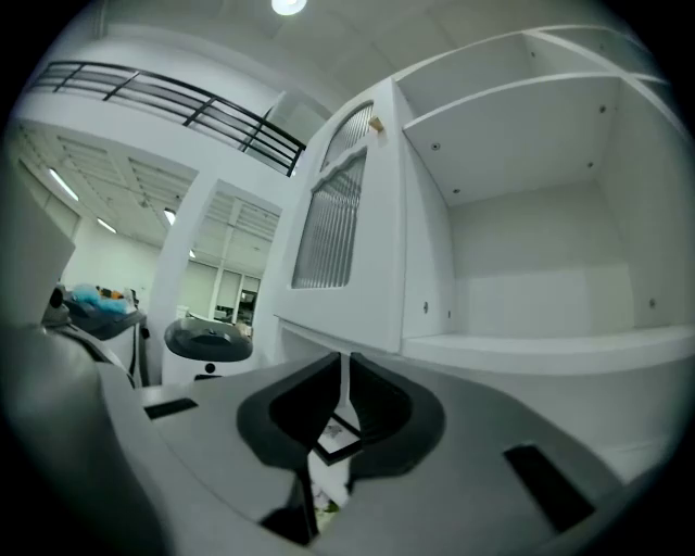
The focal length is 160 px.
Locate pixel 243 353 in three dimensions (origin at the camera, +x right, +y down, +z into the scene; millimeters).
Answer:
(-568, 433, 757)

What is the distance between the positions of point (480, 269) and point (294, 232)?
41.3cm

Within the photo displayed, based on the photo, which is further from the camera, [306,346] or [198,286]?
[198,286]

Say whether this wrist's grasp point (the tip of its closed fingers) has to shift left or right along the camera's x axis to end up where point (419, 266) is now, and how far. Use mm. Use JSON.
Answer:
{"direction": "right", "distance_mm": 89}

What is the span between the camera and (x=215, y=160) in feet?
4.018

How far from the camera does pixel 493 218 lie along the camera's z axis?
276mm

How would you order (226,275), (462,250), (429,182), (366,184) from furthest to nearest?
(226,275)
(462,250)
(429,182)
(366,184)

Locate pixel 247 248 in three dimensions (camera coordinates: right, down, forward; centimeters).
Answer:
(-226.3, -58.1, 332.2)

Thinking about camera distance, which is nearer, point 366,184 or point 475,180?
point 366,184

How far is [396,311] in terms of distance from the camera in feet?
0.463

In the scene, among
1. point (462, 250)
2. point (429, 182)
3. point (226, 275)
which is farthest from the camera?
point (226, 275)

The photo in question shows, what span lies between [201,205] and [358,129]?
1683 millimetres

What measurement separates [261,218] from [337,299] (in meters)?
2.590

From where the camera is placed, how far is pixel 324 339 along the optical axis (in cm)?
22.1

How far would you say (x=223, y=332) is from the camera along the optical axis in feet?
2.428

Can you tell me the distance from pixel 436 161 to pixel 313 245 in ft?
0.905

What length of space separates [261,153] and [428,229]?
2.570m

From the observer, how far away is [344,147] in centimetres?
31.4

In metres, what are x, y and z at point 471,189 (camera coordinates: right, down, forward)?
(0.267, -0.183, 0.283)

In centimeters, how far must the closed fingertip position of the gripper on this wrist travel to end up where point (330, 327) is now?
8.2

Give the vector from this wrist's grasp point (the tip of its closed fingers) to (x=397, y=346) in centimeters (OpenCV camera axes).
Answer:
(5.1, 1.2, 2.9)

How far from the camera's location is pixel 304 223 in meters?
0.347

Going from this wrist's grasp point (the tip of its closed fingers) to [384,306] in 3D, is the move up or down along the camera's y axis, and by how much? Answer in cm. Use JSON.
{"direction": "up", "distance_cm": 2.4}

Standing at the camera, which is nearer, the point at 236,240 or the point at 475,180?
the point at 475,180

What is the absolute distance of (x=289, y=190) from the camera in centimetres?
181.2

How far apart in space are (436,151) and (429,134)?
0.119 feet

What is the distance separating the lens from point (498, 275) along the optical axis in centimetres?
25.3
